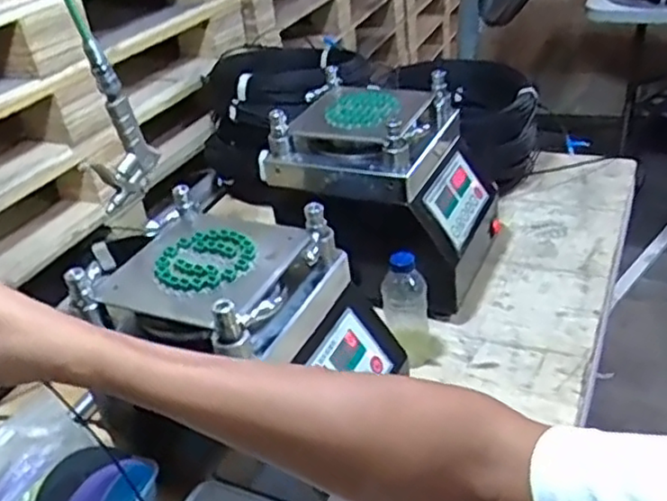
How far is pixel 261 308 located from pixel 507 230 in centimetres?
70.0

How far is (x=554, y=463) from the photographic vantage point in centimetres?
34.6

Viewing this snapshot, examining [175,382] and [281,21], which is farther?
[281,21]

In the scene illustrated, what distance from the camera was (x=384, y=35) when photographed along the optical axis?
2661 millimetres

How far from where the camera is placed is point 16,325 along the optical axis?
39.4 cm

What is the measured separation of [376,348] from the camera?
0.780m

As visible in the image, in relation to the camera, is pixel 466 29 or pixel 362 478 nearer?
pixel 362 478

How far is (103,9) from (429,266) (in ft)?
3.551

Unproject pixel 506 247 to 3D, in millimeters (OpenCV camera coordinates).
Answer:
(292, -5, 1164)

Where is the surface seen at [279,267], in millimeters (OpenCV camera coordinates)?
(-56, 17, 711)

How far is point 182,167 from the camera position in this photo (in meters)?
1.547

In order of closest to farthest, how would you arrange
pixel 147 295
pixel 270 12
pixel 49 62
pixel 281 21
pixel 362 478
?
1. pixel 362 478
2. pixel 147 295
3. pixel 49 62
4. pixel 270 12
5. pixel 281 21

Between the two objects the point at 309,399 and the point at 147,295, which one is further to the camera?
the point at 147,295

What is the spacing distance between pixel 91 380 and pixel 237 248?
350 millimetres

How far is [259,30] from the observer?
1.725 m

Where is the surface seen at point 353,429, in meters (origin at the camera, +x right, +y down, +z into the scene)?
(0.011, 0.100, 0.387)

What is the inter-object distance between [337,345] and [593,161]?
0.886m

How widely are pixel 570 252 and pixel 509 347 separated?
271 mm

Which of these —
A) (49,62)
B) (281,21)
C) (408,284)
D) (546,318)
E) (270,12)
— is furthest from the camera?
(281,21)

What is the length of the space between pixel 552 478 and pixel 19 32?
1095 mm

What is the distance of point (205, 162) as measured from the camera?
58.46 inches

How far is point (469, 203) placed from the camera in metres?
1.052

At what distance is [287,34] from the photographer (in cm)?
184.8
